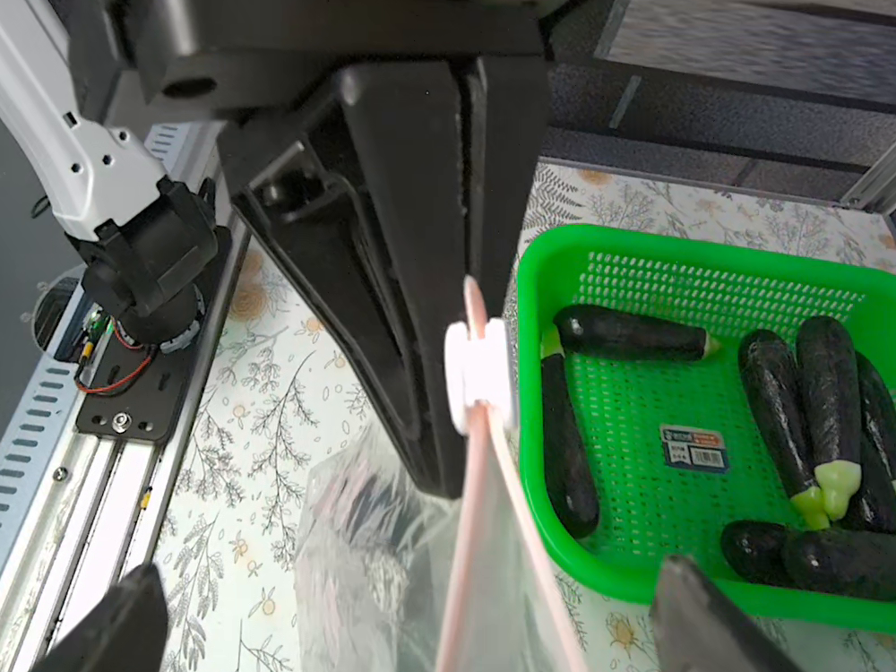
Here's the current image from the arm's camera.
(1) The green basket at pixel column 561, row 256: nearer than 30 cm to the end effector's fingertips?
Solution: no
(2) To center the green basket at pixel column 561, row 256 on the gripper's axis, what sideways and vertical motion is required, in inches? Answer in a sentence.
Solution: To center the green basket at pixel column 561, row 256 on the tool axis, the gripper moves 5 in to the right and 6 in down.
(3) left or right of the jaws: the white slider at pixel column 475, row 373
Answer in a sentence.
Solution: The side of the gripper that the white slider at pixel column 475, row 373 is on is the right.
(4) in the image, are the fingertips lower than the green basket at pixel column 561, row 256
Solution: Yes.
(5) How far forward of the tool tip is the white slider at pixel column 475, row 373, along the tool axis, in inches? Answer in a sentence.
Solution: Along the tool axis, the white slider at pixel column 475, row 373 sits beyond the tool tip by 1 in.
